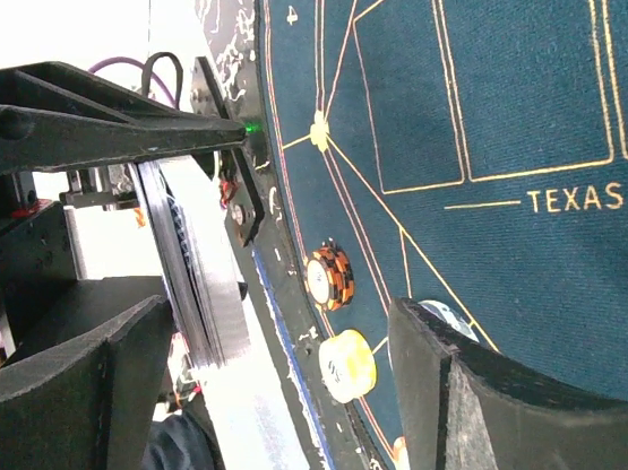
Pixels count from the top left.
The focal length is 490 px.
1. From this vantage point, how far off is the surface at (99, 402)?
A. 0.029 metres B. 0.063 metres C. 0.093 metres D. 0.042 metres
C
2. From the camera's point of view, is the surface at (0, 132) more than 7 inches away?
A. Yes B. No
B
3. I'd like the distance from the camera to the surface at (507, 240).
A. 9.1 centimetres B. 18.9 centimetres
B
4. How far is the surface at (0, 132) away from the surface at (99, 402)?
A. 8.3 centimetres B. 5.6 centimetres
A
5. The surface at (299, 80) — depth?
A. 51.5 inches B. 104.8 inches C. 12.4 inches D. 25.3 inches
C
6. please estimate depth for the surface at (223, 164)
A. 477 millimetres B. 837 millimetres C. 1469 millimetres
A
